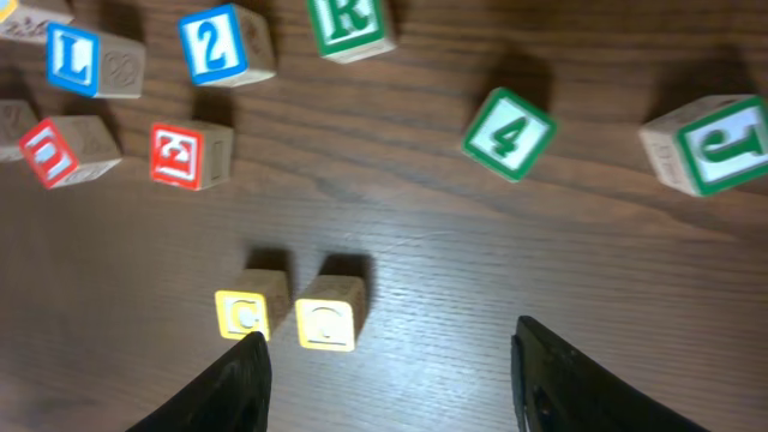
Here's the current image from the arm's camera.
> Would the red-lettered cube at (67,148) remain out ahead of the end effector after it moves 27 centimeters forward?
no
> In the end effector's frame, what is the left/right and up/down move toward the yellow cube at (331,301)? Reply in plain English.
To center the yellow cube at (331,301) on the tool axis, the gripper moves 2.5 centimeters left and 5.3 centimeters down.
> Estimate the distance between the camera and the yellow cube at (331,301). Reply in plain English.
The range from the camera to the yellow cube at (331,301) is 20.1 centimeters.
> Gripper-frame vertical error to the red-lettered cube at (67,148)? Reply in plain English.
Relative to where the jaws point in the wrist view, the red-lettered cube at (67,148) is 1.7 centimeters up.
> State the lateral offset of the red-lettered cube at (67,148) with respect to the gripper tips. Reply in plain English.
To line the gripper up with the red-lettered cube at (67,148), it needs to move 17.0 centimeters left.
